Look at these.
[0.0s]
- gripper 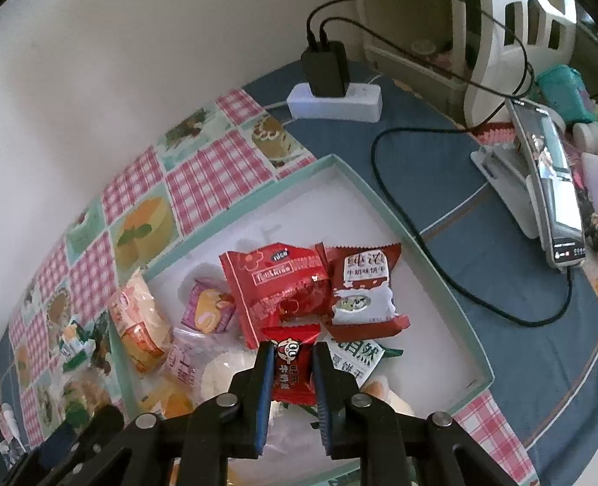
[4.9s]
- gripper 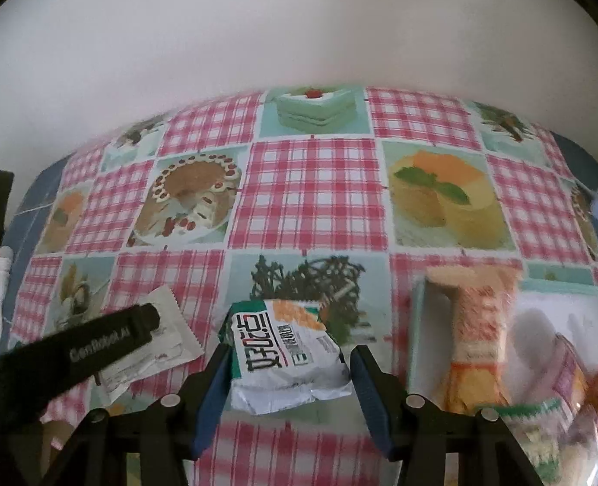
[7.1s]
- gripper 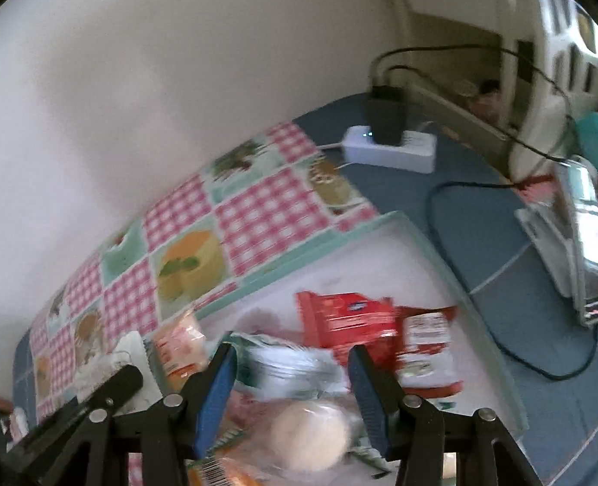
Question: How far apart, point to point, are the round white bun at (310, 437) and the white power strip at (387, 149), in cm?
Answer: 30.3

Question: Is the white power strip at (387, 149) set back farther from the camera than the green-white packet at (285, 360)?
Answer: yes

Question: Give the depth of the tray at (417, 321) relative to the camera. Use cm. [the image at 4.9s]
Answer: 13.0

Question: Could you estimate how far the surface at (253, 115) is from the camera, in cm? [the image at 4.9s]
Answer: 27.5

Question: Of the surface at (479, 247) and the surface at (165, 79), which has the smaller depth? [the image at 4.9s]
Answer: surface at (479, 247)

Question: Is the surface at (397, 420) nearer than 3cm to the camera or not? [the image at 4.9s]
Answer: no

